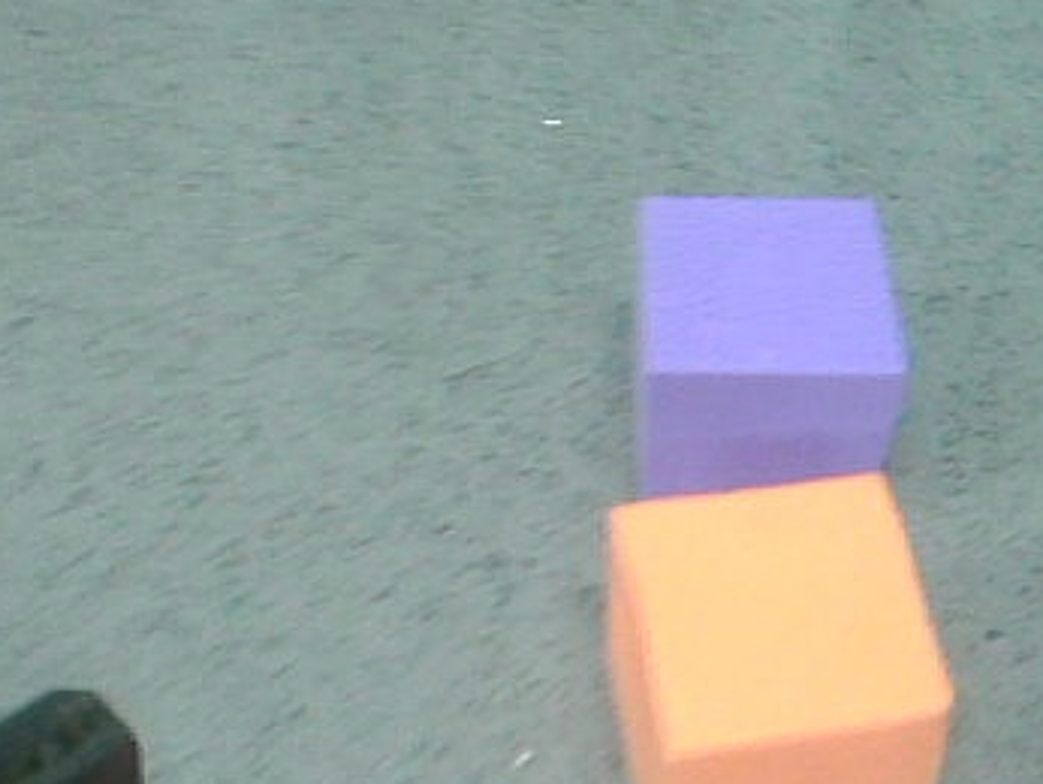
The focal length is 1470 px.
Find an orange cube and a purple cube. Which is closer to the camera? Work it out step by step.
Orange cube: at (785, 692), depth ≈ 28.1 cm
Purple cube: at (770, 321), depth ≈ 34.6 cm
Comparison: 28.1 < 34.6
Answer: orange cube
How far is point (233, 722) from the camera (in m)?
0.34
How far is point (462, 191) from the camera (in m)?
0.46
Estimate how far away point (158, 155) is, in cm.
45.9
